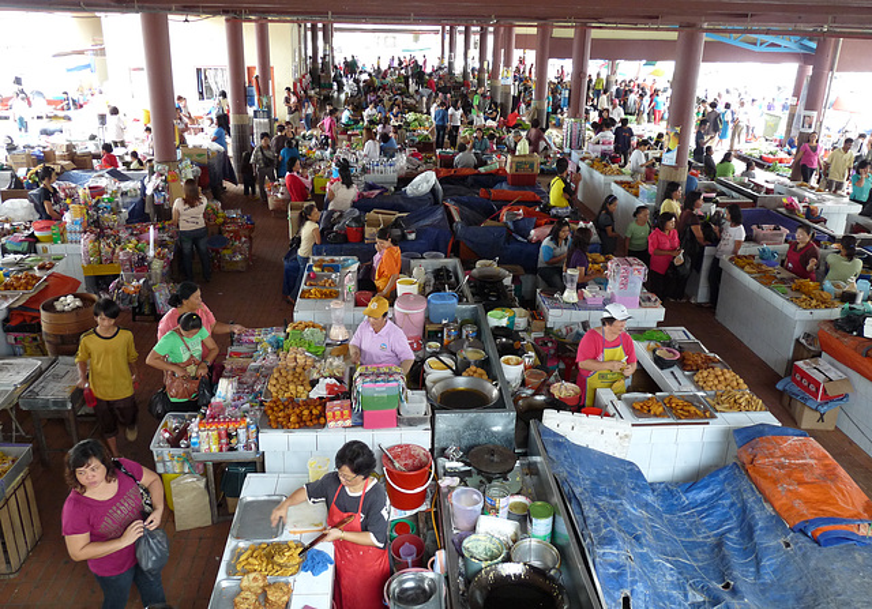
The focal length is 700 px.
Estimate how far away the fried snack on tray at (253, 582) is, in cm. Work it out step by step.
Endpoints: (239, 584), (267, 584)
Real size ≈ 15.7 cm
Size in pixels = 267 - 239 = 28 px
Depth = focal length · real size / size in pixels = 700 · 15.7 / 28 = 392.5 cm
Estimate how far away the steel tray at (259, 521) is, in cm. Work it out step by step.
Endpoints: (232, 525), (283, 525)
Real size ≈ 32.9 cm
Size in pixels = 283 - 232 = 51 px
Depth = focal length · real size / size in pixels = 700 · 32.9 / 51 = 451.6 cm
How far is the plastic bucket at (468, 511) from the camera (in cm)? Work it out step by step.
Endpoints: (466, 486), (466, 531)
Real size ≈ 30.2 cm
Size in pixels = 531 - 486 = 45 px
Depth = focal length · real size / size in pixels = 700 · 30.2 / 45 = 469.8 cm
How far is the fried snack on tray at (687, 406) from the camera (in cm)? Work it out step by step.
Endpoints: (664, 398), (711, 417)
Real size ≈ 42.7 cm
Size in pixels = √((711 - 664)² + (417 - 398)²) = 51 px
Depth = focal length · real size / size in pixels = 700 · 42.7 / 51 = 586.1 cm
